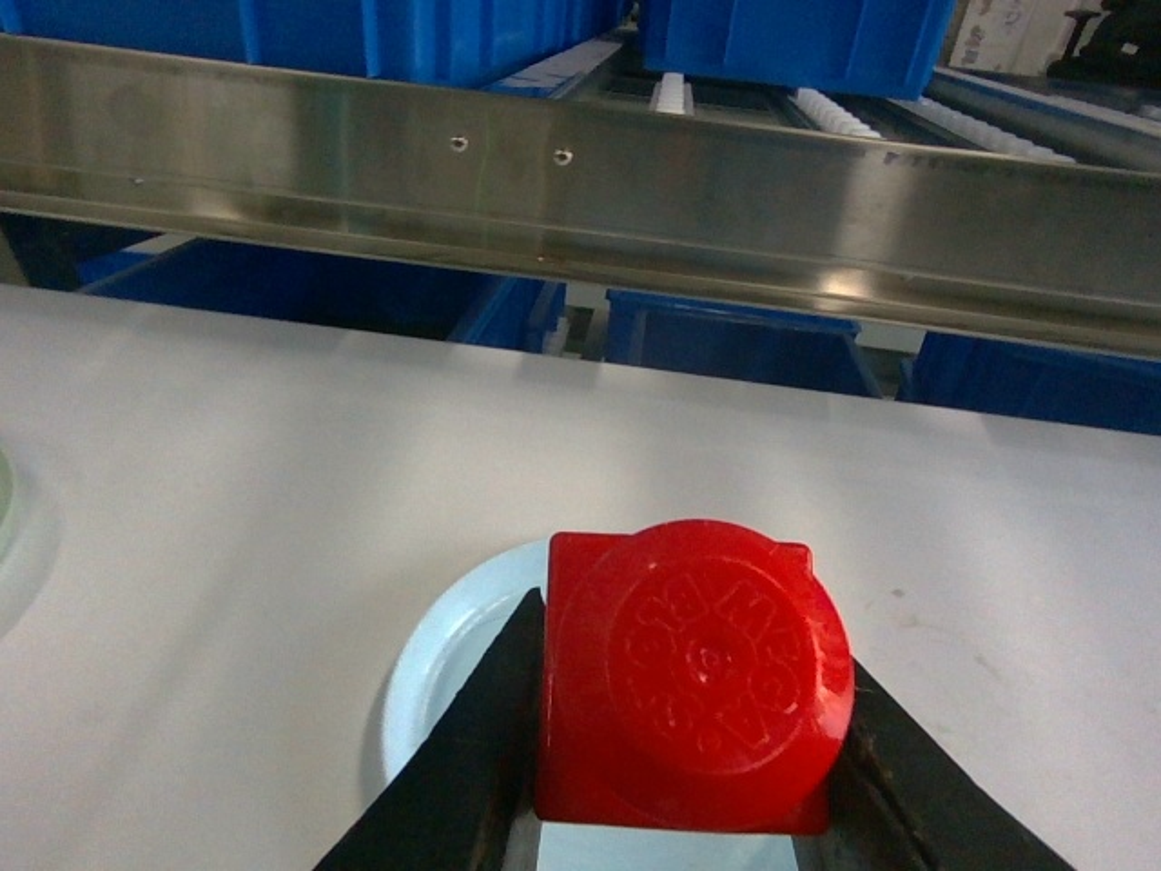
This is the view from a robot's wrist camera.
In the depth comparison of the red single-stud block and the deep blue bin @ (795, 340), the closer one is the red single-stud block.
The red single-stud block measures 30 millimeters across.
